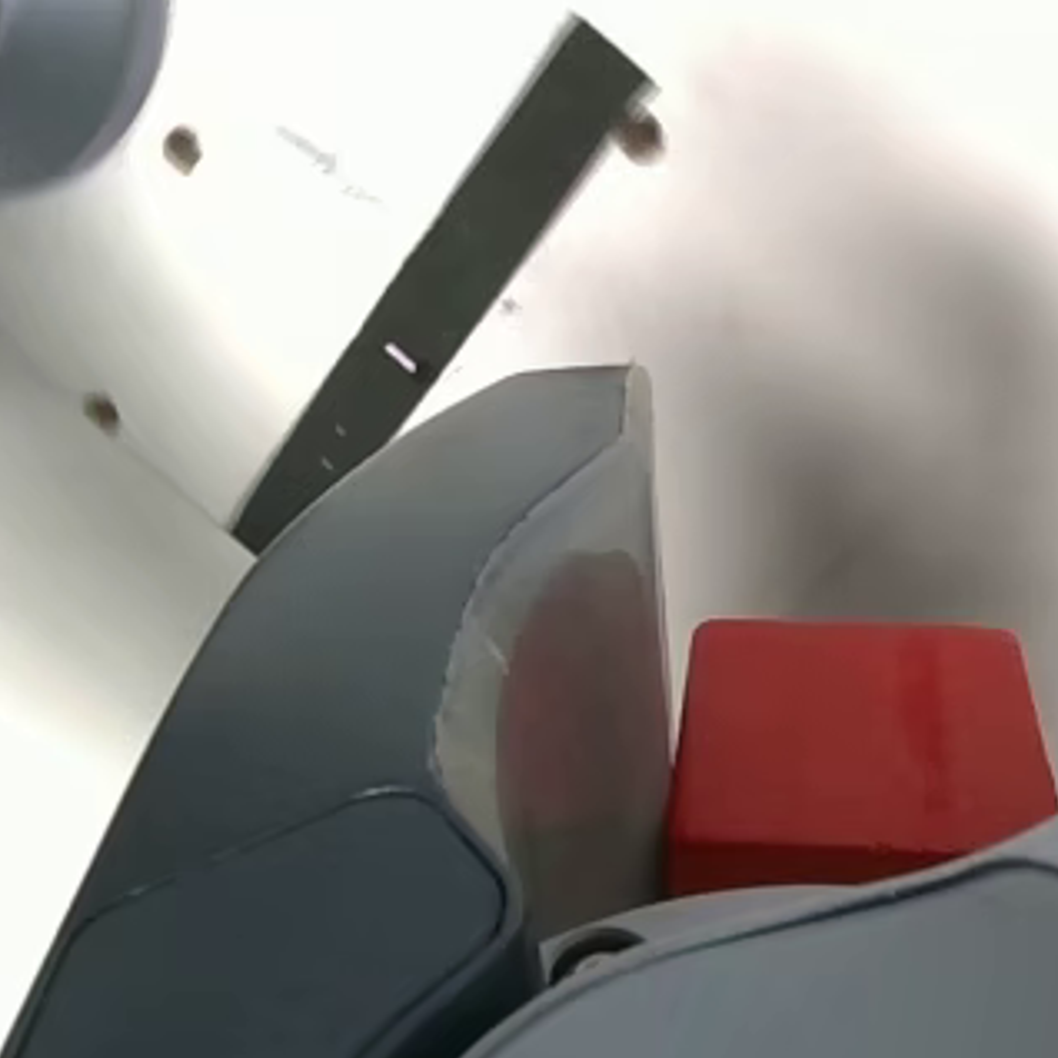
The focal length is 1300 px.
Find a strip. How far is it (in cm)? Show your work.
Position in the image: (460, 271)
Opposite edges: (396, 271), (476, 324)
Span in pixels = sqrt((476 - 396)^2 + (324 - 271)^2) = 96 px
True span ≈ 2.0 cm
Distance from the camera = focal length * true span / span in pixels = 1300 * 2.0 / 96 = 27.1 cm
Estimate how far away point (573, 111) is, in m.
0.250
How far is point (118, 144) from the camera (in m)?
0.277
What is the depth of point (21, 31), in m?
0.252
